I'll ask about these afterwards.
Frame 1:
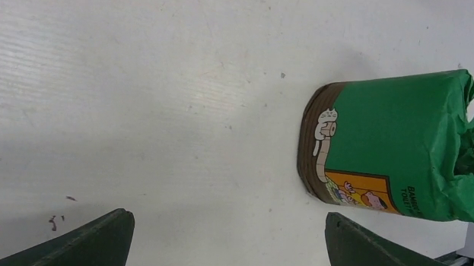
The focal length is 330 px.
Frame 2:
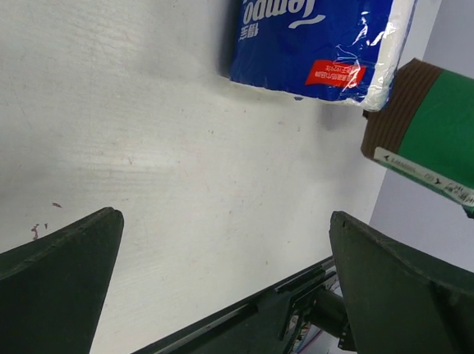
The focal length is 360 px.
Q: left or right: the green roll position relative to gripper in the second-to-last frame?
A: right
